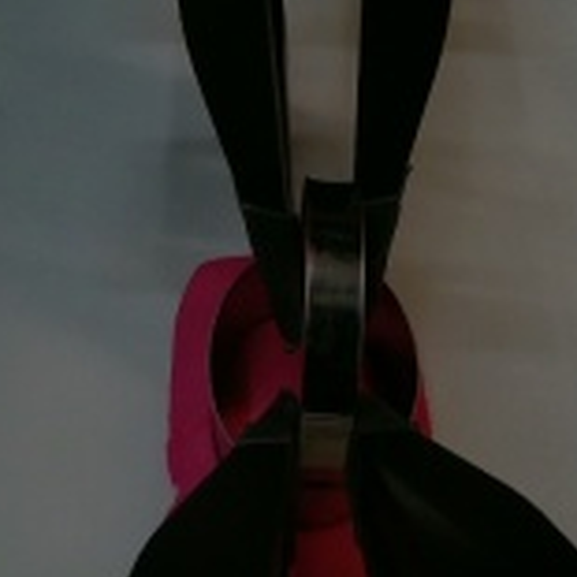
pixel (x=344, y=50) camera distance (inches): 8.1
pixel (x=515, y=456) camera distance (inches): 6.2
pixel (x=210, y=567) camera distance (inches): 3.2
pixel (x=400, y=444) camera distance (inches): 4.5
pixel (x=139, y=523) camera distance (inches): 5.7
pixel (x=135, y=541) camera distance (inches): 5.6
